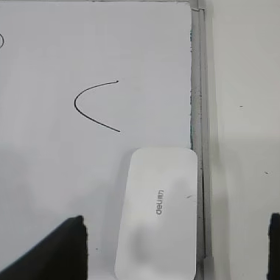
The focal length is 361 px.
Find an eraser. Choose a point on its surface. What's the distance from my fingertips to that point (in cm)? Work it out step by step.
Where the fingertips would meet: at (176, 239), depth ≈ 12.1 cm
Eraser: at (158, 218), depth ≈ 29.3 cm
Forward = object depth - fingertip depth = 29.3 - 12.1 = 17.2 cm
Right of the fingertips ≈ -1.7 cm
Down from the fingertips ≈ 1.9 cm
Distance = √(forward² + right² + down²) = √(17.2² + (-1.7)² + 1.9²) = 17.4 cm
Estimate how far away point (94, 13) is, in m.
0.51
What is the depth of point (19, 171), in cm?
35.6
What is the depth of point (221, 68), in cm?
45.6
